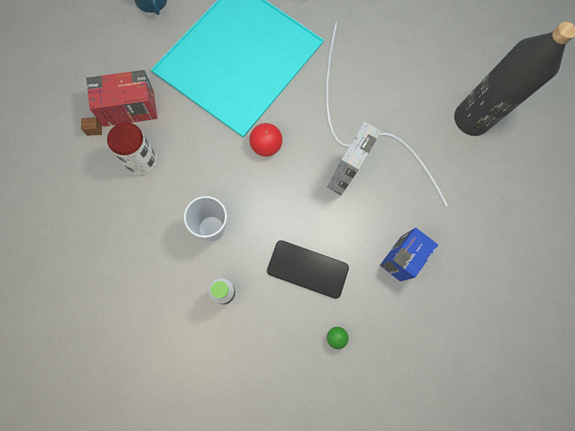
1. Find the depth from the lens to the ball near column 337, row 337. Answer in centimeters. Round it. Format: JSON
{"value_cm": 80}
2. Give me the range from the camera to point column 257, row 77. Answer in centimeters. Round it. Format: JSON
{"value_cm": 96}
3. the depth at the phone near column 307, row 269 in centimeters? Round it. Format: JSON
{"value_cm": 86}
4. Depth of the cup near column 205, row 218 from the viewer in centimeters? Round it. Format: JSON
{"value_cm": 88}
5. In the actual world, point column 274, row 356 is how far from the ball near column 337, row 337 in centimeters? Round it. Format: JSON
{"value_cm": 13}
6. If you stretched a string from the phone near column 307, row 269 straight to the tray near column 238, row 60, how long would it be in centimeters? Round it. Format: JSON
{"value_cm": 50}
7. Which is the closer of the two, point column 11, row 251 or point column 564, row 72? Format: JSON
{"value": "point column 11, row 251"}
